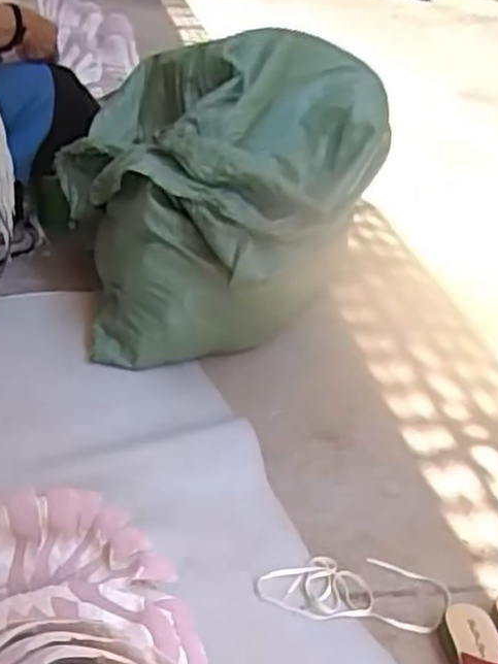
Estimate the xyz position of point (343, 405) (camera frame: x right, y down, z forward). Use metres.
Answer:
(0.162, 0.136, 1.299)

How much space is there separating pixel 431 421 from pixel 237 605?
558mm

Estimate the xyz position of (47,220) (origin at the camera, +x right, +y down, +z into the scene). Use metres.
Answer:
(-0.440, -0.231, 1.628)

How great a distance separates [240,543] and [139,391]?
0.395 meters

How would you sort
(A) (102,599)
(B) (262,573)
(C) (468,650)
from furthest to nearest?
(B) (262,573), (C) (468,650), (A) (102,599)

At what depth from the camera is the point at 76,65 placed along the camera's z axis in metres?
1.498

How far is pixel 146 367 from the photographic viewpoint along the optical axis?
4.286ft

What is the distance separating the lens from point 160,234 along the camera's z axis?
1232mm

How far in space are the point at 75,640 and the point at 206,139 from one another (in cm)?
86.8

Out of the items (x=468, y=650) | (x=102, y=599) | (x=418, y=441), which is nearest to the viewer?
(x=102, y=599)

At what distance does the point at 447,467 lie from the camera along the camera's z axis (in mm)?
1213

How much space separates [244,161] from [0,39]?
18.91 inches

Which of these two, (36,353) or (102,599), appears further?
(36,353)

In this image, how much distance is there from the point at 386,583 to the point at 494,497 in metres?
0.287

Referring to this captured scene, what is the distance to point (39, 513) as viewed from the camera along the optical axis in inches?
29.85

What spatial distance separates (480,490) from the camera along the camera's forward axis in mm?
1181

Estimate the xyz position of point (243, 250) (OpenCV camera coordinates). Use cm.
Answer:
(-1.3, -11.4, 117.2)

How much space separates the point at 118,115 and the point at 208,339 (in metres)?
0.501

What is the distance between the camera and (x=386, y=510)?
1104mm

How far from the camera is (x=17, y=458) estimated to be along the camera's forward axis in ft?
3.675

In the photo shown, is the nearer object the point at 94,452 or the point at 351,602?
the point at 351,602

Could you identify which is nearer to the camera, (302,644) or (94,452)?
(302,644)

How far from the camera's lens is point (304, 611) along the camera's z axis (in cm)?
90.6
